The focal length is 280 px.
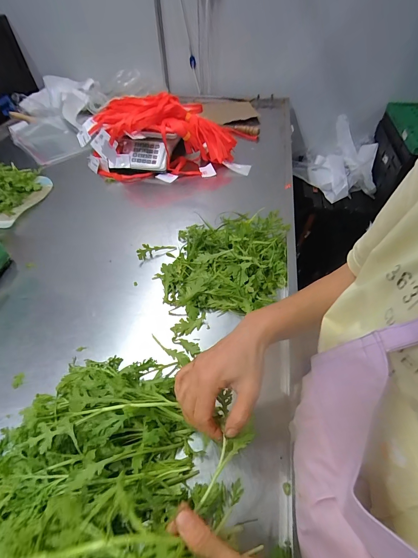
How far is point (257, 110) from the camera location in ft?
3.90

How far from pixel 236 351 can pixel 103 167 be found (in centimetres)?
73.5

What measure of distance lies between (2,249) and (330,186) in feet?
3.68

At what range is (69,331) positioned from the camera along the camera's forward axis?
20.04 inches

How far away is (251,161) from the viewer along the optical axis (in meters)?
0.85

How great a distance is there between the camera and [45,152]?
0.93 metres

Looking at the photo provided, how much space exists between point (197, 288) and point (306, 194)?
0.82m

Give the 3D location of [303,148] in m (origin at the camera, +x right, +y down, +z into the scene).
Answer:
(0.448, -0.618, 1.343)

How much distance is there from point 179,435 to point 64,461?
0.467ft

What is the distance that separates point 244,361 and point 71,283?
17.42 inches

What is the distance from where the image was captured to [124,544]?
208 mm

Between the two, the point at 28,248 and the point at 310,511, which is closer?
the point at 310,511

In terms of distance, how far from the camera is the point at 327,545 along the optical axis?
0.853 feet

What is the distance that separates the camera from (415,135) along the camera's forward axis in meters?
0.98

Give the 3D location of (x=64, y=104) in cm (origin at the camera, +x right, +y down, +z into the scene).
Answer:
(-52.1, -62.4, 101.6)

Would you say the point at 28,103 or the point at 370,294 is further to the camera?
the point at 28,103

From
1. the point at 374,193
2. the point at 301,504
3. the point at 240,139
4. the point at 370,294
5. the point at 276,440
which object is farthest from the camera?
the point at 374,193

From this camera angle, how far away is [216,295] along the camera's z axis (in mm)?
535

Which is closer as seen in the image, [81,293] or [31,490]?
[31,490]

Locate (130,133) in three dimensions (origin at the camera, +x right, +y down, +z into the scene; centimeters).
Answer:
(-21.4, -39.8, 77.2)

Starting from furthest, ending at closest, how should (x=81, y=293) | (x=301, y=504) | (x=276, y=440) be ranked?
(x=81, y=293)
(x=276, y=440)
(x=301, y=504)

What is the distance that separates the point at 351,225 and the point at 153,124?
2.893ft

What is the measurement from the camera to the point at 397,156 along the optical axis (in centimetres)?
105.6
